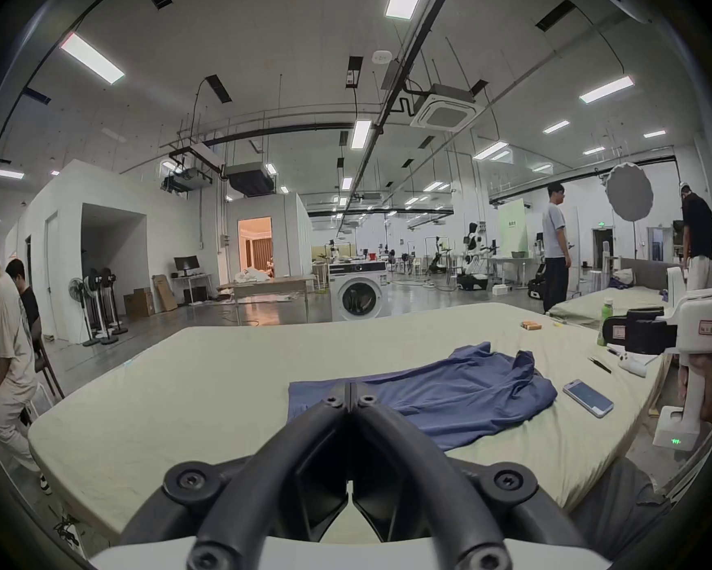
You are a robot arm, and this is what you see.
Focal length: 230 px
1. Which one's further back, the point at column 210, row 120 or the point at column 523, row 372?
The point at column 210, row 120.
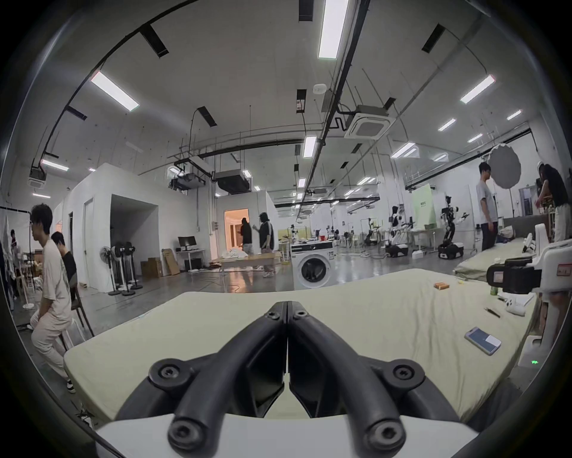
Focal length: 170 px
2. Which one's further back, the point at column 363, row 113 or the point at column 421, row 203?
The point at column 421, row 203.
